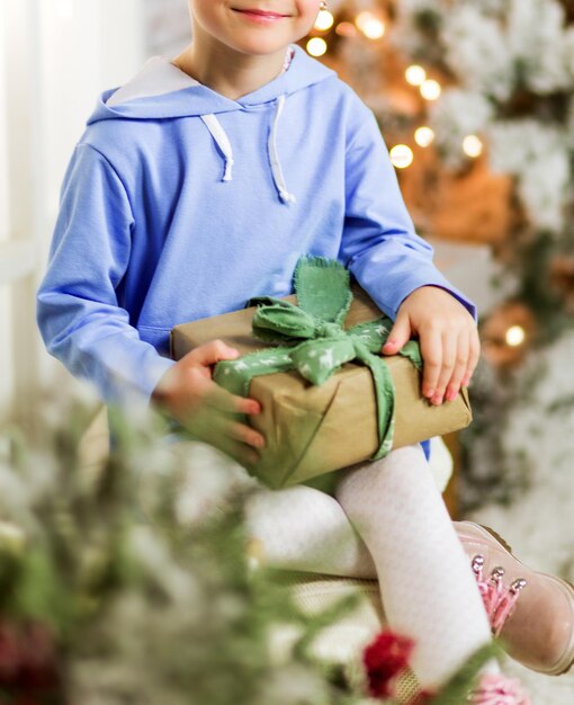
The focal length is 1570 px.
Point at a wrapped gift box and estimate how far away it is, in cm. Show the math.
Position in the image: (326, 405)
Edges: (173, 358), (468, 424)
Apparent span = √((468 - 173)² + (424 - 358)²) = 302 px
Actual span ≈ 24.4 cm
Depth = focal length · actual span / apparent span = 1570 · 24.4 / 302 = 126.8 cm
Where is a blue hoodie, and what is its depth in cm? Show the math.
Position in the image: (214, 213)
Edges: (42, 284), (383, 145)
Apparent span = √((383 - 42)² + (284 - 145)²) = 368 px
Actual span ≈ 34.2 cm
Depth = focal length · actual span / apparent span = 1570 · 34.2 / 368 = 145.9 cm
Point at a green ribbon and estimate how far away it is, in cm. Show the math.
Position in the image: (320, 340)
Edges: (254, 313), (419, 367)
Apparent span = √((419 - 254)² + (367 - 313)²) = 174 px
Actual span ≈ 14.7 cm
Depth = focal length · actual span / apparent span = 1570 · 14.7 / 174 = 132.6 cm
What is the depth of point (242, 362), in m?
1.29
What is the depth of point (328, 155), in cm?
151.4
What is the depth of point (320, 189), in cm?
149.9
